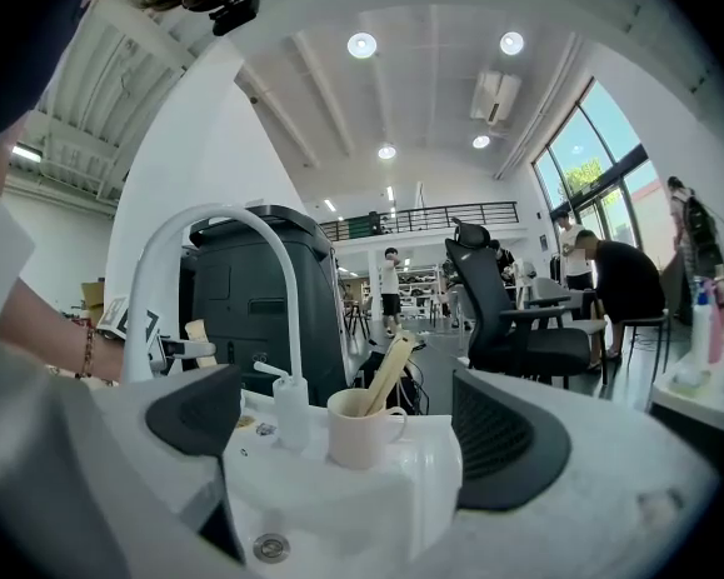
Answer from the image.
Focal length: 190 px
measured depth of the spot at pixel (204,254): 58.1 cm
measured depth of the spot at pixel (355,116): 406.0 cm
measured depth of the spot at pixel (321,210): 633.9 cm
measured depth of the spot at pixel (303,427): 25.8 cm
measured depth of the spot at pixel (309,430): 26.6 cm
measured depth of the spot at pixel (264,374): 51.3 cm
